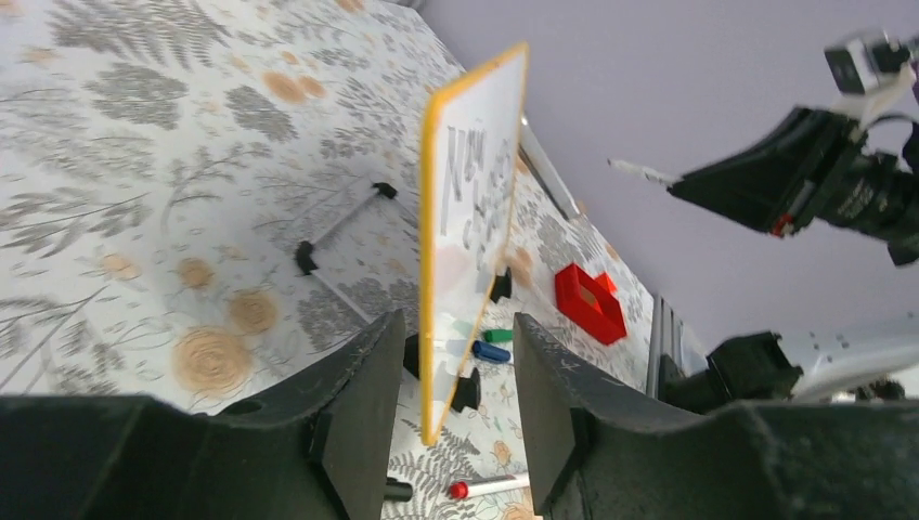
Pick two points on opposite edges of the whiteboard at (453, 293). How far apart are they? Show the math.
Real size ≈ 22.2 cm
Edge pixels: (437, 438), (478, 69)
Size in the image = sqrt((478 - 437)^2 + (438 - 69)^2) = 371 px
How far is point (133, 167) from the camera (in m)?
0.280
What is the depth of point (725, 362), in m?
0.572
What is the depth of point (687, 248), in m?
0.860
